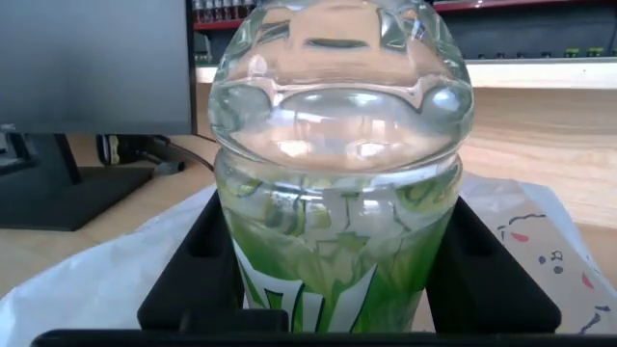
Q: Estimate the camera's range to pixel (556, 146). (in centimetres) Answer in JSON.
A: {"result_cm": 35.2}
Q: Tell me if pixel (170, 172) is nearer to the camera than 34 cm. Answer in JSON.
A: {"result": false}
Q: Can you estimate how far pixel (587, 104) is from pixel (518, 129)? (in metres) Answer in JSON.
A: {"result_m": 0.064}
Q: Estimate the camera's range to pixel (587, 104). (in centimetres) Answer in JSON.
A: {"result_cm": 32.7}
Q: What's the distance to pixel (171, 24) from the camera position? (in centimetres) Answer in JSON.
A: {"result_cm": 37.7}
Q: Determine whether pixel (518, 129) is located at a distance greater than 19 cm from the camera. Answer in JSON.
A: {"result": true}
